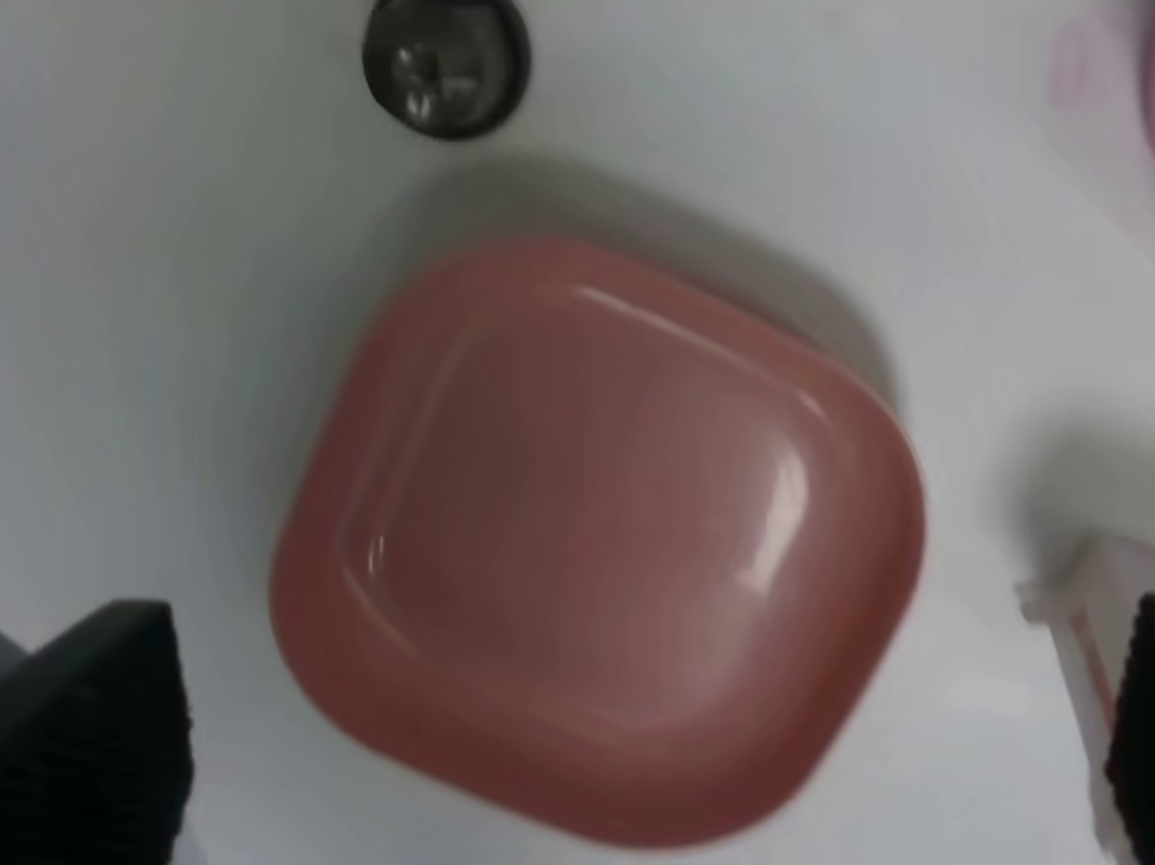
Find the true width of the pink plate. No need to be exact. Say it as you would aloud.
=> one hundred thirty-five millimetres
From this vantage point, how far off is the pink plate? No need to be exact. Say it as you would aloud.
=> two hundred ninety-four millimetres
